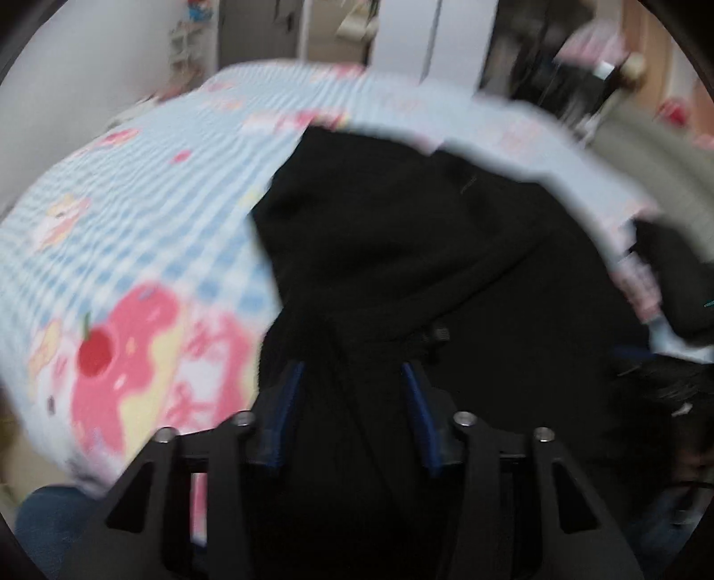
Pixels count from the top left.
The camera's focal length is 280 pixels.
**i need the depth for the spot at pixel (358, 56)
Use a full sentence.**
From where the picture was taken, the spot at pixel (358, 56) is about 1421 mm away.

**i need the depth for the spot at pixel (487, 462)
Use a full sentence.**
From where the picture was taken, the spot at pixel (487, 462) is about 55 mm away.

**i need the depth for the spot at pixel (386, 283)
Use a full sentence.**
From where the picture was taken, the spot at pixel (386, 283) is about 184 mm away.

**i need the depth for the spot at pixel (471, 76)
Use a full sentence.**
From where the picture was taken, the spot at pixel (471, 76) is about 1357 mm away.

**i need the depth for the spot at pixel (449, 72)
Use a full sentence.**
From where the picture was taken, the spot at pixel (449, 72) is about 1368 mm away.

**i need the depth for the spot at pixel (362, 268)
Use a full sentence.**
From where the picture was taken, the spot at pixel (362, 268) is about 191 mm away.

